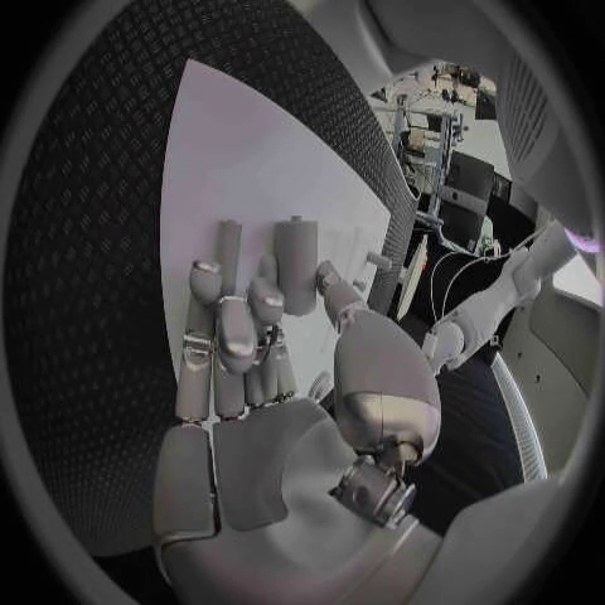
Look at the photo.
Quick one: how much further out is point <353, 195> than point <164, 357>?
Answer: 0.099 metres
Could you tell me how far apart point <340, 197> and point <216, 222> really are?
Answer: 0.147 metres
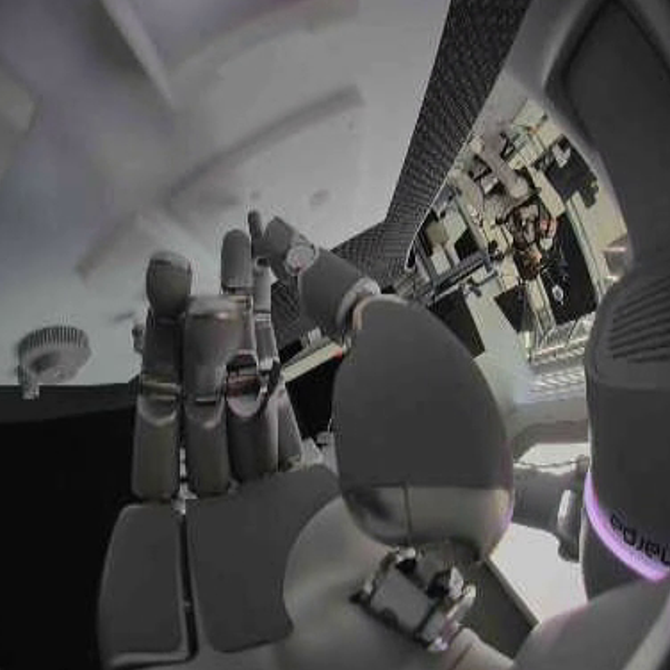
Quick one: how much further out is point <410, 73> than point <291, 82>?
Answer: 0.023 metres
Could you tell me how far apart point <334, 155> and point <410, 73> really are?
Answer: 0.064 metres
